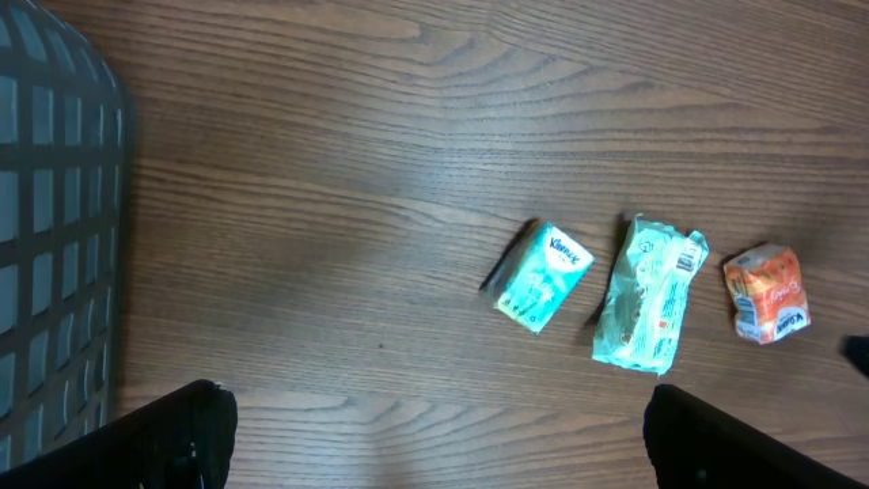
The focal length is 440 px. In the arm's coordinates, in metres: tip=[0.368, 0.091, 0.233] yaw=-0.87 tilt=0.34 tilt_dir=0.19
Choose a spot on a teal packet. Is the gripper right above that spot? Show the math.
Teal packet: pixel (661, 257)
Where the gripper would land: (380, 237)
Error right in the image ~ 0.216 m
Error up in the image ~ -0.016 m
Image right, in the arm's axes = (cos(yaw), sin(yaw)) = (cos(-0.87), sin(-0.87)) = (0.645, -0.764)
Image up, in the arm's axes = (-sin(yaw), cos(yaw)) = (0.764, 0.645)
Move = error right * image right + error up * image up = 0.216 * (0.645, -0.764) + (-0.016) * (0.764, 0.645) = (0.127, -0.175) m
New position = tip + move = (0.368, 0.091) + (0.127, -0.175) = (0.495, -0.084) m
Length of the move = sqrt(0.127**2 + (-0.175)**2) = 0.216 m
Lined up (within 0.02 m)? 0.216 >= 0.02, so no
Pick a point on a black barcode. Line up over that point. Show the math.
Black barcode: pixel (743, 303)
Where the gripper would land: (380, 237)
Error right in the image ~ 0.308 m
Error up in the image ~ -0.061 m
Image right, in the arm's axes = (cos(yaw), sin(yaw)) = (cos(-0.87), sin(-0.87)) = (0.645, -0.764)
Image up, in the arm's axes = (-sin(yaw), cos(yaw)) = (0.764, 0.645)
Move = error right * image right + error up * image up = 0.308 * (0.645, -0.764) + (-0.061) * (0.764, 0.645) = (0.152, -0.275) m
New position = tip + move = (0.368, 0.091) + (0.152, -0.275) = (0.520, -0.184) m
Length of the move = sqrt(0.152**2 + (-0.275)**2) = 0.314 m
Already lined up (within 0.02 m)? 0.314 >= 0.02, so no
